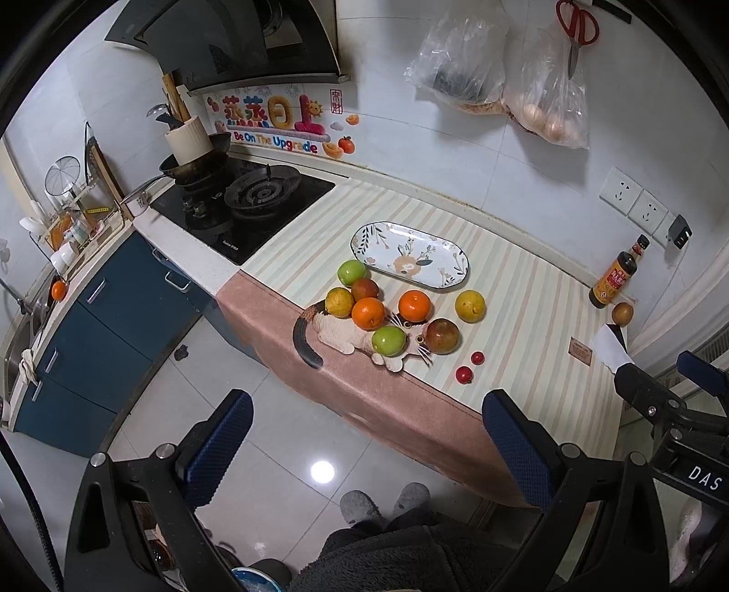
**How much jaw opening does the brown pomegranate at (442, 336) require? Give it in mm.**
It's about 71 millimetres across.

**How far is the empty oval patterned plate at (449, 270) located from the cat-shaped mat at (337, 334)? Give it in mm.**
I get 291 millimetres.

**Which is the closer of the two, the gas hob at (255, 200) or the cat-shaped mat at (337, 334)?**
It looks like the cat-shaped mat is nearer.

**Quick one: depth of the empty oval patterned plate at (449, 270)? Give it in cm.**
Maybe 61.5 centimetres.

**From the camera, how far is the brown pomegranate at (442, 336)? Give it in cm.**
The brown pomegranate at (442, 336) sits about 48.3 centimetres away.

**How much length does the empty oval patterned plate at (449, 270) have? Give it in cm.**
Maybe 28.2 centimetres.

